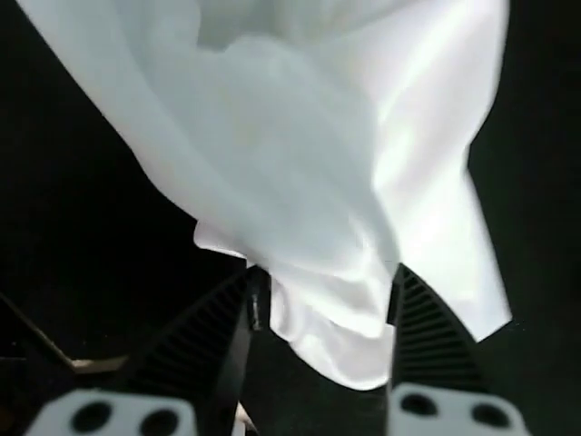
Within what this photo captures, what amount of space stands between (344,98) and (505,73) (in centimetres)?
9.8

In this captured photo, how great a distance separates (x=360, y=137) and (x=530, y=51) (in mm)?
110

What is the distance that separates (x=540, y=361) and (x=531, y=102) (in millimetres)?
146

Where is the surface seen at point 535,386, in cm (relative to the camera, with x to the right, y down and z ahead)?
(14.5, 10.1, 24.1)

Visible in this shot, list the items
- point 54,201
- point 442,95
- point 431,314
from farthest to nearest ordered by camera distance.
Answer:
point 54,201, point 442,95, point 431,314

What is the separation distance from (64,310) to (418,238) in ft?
0.586

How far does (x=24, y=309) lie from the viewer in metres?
0.209

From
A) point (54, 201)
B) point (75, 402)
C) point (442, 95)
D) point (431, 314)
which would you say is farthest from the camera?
point (54, 201)

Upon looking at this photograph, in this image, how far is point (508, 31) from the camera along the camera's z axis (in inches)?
7.91

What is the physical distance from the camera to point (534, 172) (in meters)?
0.215

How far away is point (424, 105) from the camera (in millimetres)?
167

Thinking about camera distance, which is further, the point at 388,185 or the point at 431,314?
the point at 388,185

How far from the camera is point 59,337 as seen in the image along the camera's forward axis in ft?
0.701

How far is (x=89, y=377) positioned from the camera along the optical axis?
0.219 meters

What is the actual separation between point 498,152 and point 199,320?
180mm

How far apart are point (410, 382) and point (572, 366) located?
22.1cm

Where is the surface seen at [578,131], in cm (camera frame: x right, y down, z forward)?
(15.1, -4.2, 21.3)

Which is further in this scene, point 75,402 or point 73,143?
point 73,143

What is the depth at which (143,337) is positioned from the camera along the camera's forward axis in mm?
218

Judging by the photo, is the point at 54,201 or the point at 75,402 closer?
the point at 75,402

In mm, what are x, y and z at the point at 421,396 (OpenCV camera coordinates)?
(24, 33, 74)

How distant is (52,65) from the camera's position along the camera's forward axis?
187 millimetres

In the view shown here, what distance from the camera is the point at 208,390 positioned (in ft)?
0.272
